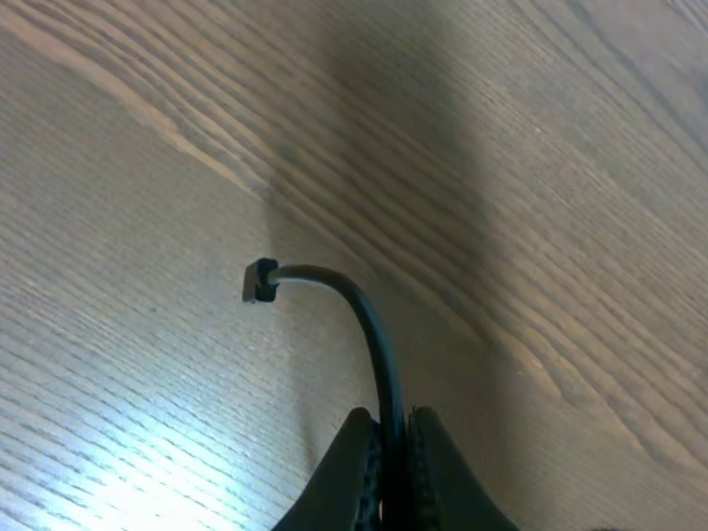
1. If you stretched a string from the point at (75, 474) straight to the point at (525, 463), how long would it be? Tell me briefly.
About 234mm apart.
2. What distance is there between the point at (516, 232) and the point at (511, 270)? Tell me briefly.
Estimated: 24mm.
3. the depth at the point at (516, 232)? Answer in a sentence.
It's about 286mm away.
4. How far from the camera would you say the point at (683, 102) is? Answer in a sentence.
Its depth is about 324mm.
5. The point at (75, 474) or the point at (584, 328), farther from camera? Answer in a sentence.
I think the point at (584, 328).
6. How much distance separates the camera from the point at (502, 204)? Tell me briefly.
Estimated at 286mm.
